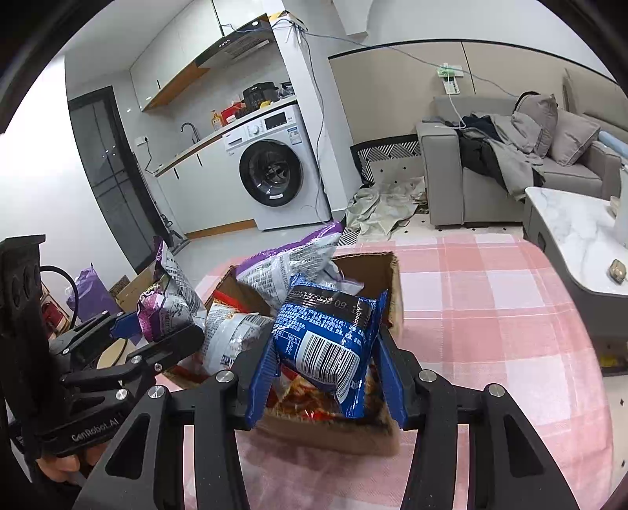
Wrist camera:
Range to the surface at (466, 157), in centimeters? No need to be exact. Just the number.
110
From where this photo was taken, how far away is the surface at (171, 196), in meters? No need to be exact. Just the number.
2.50
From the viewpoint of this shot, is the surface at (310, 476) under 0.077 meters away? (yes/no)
no
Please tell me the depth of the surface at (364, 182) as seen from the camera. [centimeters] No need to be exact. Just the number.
249
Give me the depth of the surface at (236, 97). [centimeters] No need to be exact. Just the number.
214
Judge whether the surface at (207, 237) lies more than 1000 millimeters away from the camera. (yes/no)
yes
